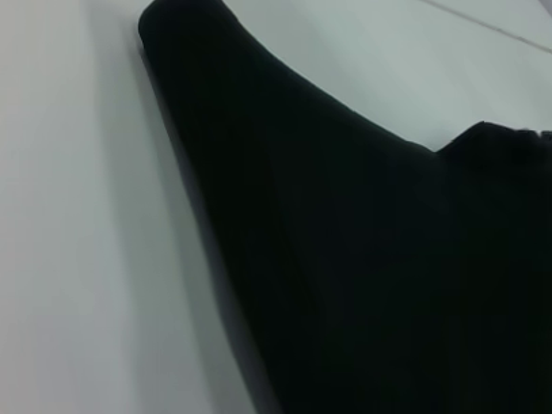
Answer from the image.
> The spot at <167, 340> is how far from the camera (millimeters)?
Roughly 221 millimeters.
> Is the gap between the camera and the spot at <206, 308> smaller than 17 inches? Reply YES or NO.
YES.
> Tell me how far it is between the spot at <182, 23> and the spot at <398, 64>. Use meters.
Roughly 0.216 meters.
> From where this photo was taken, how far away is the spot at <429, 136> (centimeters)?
Roughly 45.0 centimeters.
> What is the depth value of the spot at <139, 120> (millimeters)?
Roughly 277 millimeters.
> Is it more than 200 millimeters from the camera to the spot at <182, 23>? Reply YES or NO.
YES.
